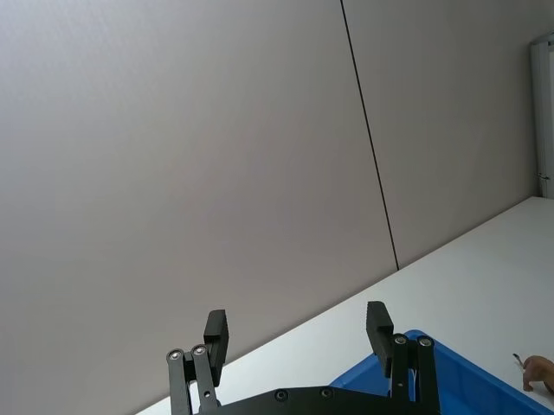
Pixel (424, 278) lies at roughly six hundred thirty-nine millimetres from the camera.
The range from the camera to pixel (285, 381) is five hundred millimetres.
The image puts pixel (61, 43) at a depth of four hundred eighteen millimetres.
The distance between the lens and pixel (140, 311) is five hundred two millimetres.
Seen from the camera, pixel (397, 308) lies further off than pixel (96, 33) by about one hundred fifty-three millimetres.
